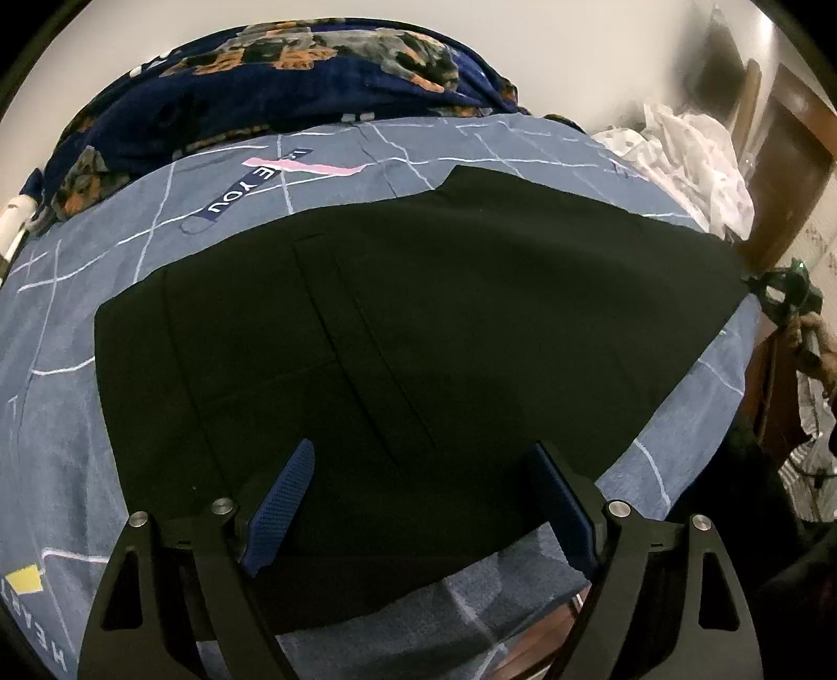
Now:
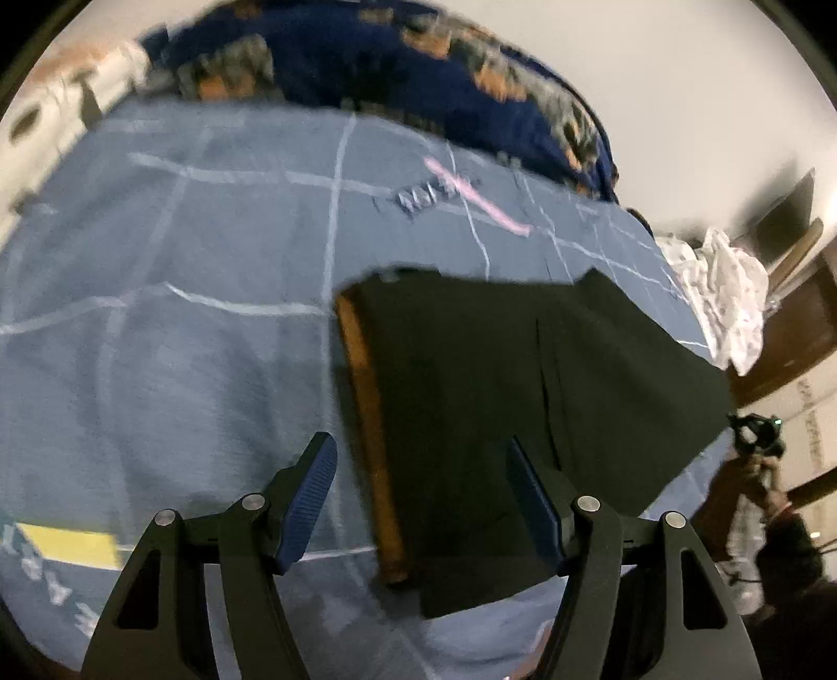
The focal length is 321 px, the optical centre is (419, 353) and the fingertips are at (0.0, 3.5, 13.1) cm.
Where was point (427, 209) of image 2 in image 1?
[235, 202]
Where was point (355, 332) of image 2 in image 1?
[100, 348]
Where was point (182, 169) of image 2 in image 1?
[51, 280]
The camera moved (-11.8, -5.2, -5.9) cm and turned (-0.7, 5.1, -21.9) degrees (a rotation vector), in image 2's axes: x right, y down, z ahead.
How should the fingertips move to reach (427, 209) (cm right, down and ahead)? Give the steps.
In image 1: (235, 202)
Lens distortion: too large to triangulate
Depth ≈ 25.3 cm
Right of the camera ≈ 0.7 cm
Down from the camera ≈ -12.2 cm
From the fingertips = (right, down, depth) - fingertips = (0.7, -12.2, 25.3) - (0.0, 3.5, 13.1) = (0.7, -15.7, 12.2) cm
Between the fingers? no
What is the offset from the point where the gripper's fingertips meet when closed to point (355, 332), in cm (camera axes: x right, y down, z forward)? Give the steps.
In image 1: (100, 348)
Lens distortion: too large to triangulate
Depth ≈ 14.0 cm
Right of the camera = (x - centre x) * depth / focal length = (355 - 419) * 14.0 / 321 = -2.8 cm
Down from the camera = (y - centre y) * depth / focal length = (332 - 353) * 14.0 / 321 = -0.9 cm
From the fingertips = (right, down, depth) - fingertips = (-2.8, -0.9, 14.0) - (0.0, 3.5, 13.1) = (-2.8, -4.4, 0.9) cm
Between the fingers? no
